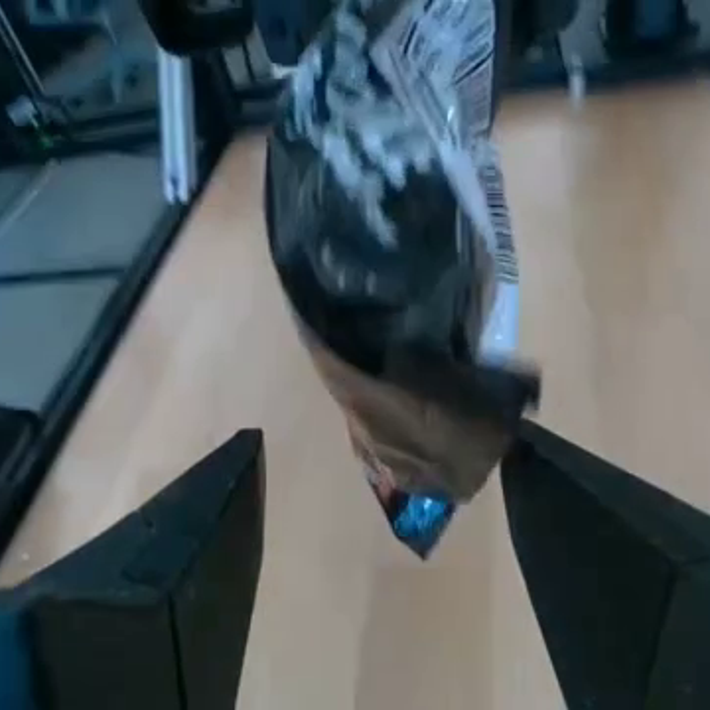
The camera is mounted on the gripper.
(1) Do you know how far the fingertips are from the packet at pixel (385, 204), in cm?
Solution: 4.9
